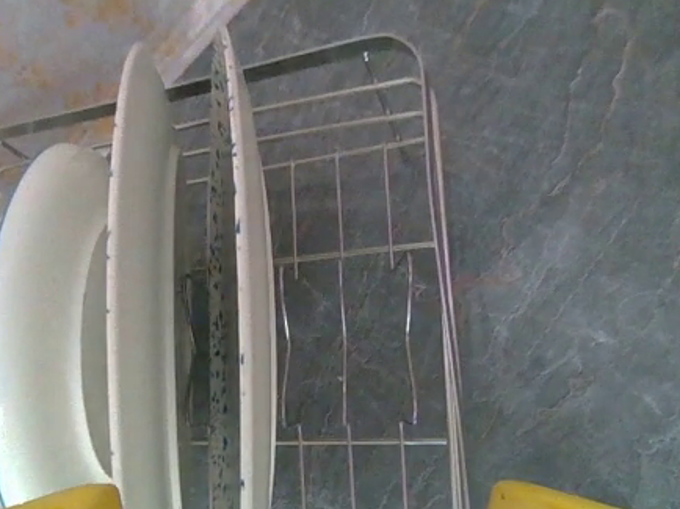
Camera distance of pixel x=2, y=423 in inches? No need to be exact.
Answer:
approximately 8 inches
What is the distance between the camera and pixel x=190, y=60 in inches? No need to be exact.
Answer:
approximately 18 inches
Which lies at a shorter distance from the camera: pixel x=654, y=184 or pixel x=165, y=138?
Answer:
pixel x=165, y=138
How far away from the viewer does pixel x=541, y=268 sit in inches? No need to be exact.
Answer:
approximately 14 inches
If I'm looking through this camera, how far away is pixel x=580, y=144 in inches? No need to be exact.
Answer:
approximately 14 inches
